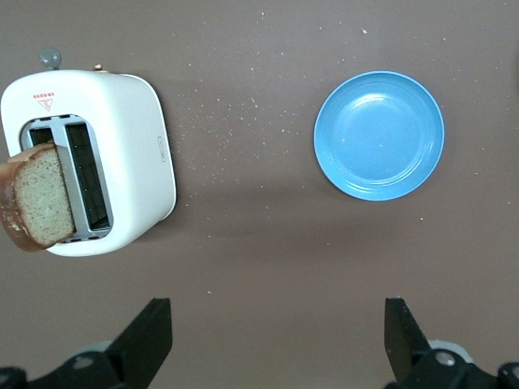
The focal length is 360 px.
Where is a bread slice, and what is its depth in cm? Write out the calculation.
Location: (36, 215)
Endpoints: (21, 153), (43, 248)
Size in the image = sqrt((43 - 21)^2 + (248 - 153)^2) = 98 px
Physical size ≈ 10.2 cm
Depth = focal length * physical size / size in the image = 360 * 10.2 / 98 = 37.5 cm
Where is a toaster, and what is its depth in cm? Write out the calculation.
Location: (103, 118)
Endpoints: (71, 70), (111, 251)
Size in the image = sqrt((111 - 71)^2 + (251 - 70)^2) = 185 px
Physical size ≈ 21.4 cm
Depth = focal length * physical size / size in the image = 360 * 21.4 / 185 = 41.6 cm
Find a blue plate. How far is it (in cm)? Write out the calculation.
Location: (379, 132)
Endpoints: (314, 136), (443, 136)
Size in the image = 443 - 314 = 129 px
Physical size ≈ 19.7 cm
Depth = focal length * physical size / size in the image = 360 * 19.7 / 129 = 55.0 cm
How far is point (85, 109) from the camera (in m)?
0.404
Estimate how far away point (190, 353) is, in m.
0.641
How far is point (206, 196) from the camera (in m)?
0.590
